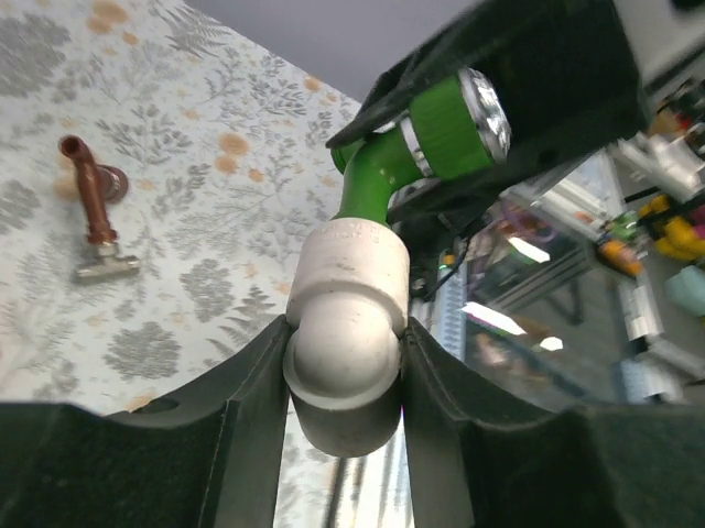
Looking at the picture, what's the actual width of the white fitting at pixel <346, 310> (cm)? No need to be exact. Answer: 3cm, roughly.
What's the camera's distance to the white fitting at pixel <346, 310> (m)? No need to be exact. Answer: I'd estimate 0.11m.
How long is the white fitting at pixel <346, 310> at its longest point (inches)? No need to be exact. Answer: It's 3in long.
